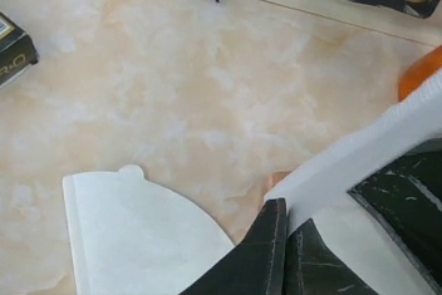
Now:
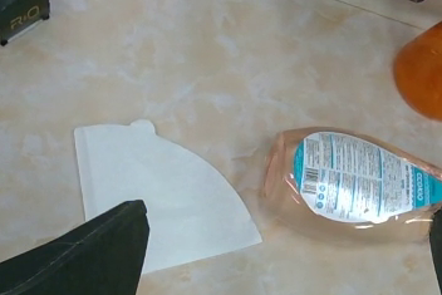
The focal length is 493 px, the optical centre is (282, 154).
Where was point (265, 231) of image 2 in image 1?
hidden
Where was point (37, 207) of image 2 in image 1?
[26, 260]
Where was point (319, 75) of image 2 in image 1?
[317, 104]
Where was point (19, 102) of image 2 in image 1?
[8, 152]
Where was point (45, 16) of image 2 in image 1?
[34, 61]
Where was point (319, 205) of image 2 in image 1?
hidden
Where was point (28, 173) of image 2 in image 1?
[17, 226]
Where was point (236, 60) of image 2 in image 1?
[230, 93]
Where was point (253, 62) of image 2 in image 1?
[247, 94]
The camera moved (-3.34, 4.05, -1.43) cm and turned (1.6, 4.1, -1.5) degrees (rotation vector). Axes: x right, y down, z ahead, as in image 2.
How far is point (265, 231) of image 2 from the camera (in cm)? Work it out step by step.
Same point in image 1: hidden, so can't triangulate
Estimated depth ≈ 37.4 cm
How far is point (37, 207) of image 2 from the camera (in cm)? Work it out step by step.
Same point in image 1: (26, 260)
Lens distortion: small
Corrected for the turn = (26, 260) rotated by (-1.6, -4.1, 1.5) degrees = (-26, 272)
Shift in y = 272 - 207 = 65 px
Pixels from centre = 272 - 154 = 118 px
Depth = (focal length × move down - pixels from centre × move ahead) / shift = (493 × 4.05 - 118 × (-1.43)) / 65 = (1996.65 - (-168.74)) / 65 = 2165.39 / 65 = 33.3 cm
